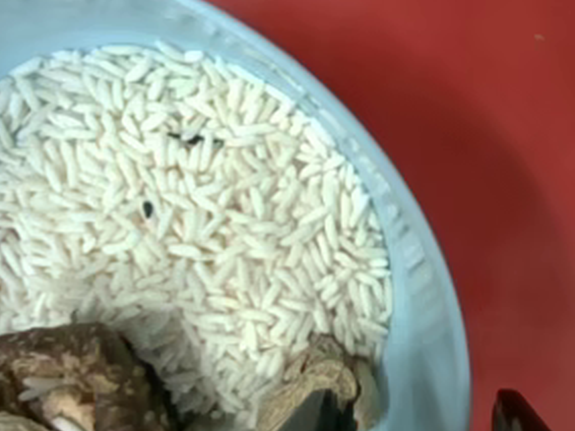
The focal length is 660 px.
Question: How much more remote from the camera is the point at x=206, y=120 than the point at x=297, y=429? [centimeters]
Answer: 4.0 cm.

Question: From where this photo was taken, how far away is the point at x=244, y=251? [centimeters]
Answer: 12.1 cm.

Question: Estimate the camera's range to the point at x=3, y=102. [centimeters]
Answer: 12.5 cm.

Question: From the viewpoint of this shot, is the point at x=106, y=220 under 6 cm away?
Answer: No.

Question: Can you estimate how far the point at x=297, y=429 is from the point at x=244, y=251? [centimeters]
Answer: 4.5 cm.

Question: Please verify whether the lens is less than 23 cm from the point at x=537, y=122.
Answer: Yes.

